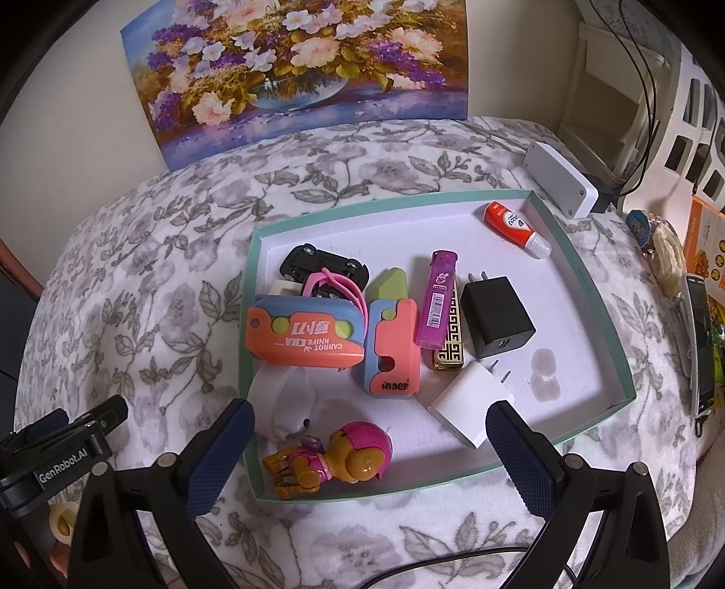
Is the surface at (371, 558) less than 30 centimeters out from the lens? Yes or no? yes
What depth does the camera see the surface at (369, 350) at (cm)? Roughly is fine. 18
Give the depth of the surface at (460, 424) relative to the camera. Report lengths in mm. 150
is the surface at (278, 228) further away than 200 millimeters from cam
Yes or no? yes
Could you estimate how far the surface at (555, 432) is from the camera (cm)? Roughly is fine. 16
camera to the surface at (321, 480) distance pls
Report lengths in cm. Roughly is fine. 13
